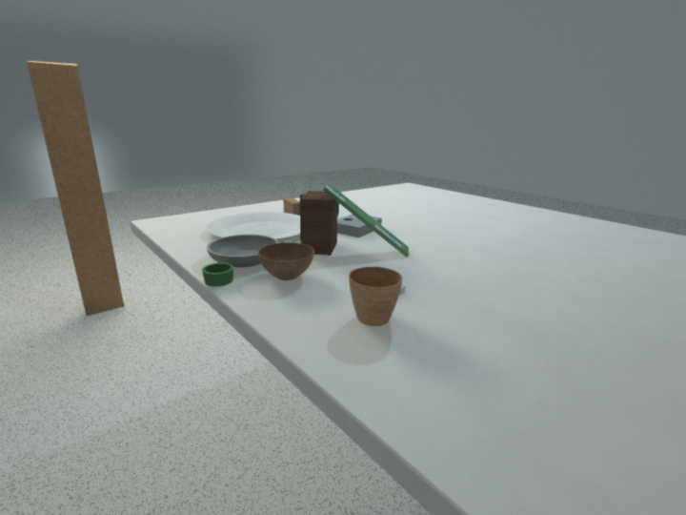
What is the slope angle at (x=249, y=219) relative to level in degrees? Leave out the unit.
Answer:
10
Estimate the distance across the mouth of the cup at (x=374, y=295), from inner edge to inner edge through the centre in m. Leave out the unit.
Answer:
0.068
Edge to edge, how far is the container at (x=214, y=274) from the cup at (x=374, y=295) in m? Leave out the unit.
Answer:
0.213
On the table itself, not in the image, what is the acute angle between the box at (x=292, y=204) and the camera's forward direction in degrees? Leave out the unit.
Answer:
31
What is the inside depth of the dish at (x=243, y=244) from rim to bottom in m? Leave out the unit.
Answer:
0.025
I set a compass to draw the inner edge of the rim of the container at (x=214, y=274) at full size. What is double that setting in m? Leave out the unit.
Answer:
0.041
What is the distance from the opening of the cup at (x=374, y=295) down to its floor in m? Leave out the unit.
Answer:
0.057
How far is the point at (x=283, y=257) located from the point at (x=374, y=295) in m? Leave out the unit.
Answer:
0.254
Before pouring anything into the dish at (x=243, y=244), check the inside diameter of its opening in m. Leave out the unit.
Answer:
0.120
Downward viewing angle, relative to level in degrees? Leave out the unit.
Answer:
20
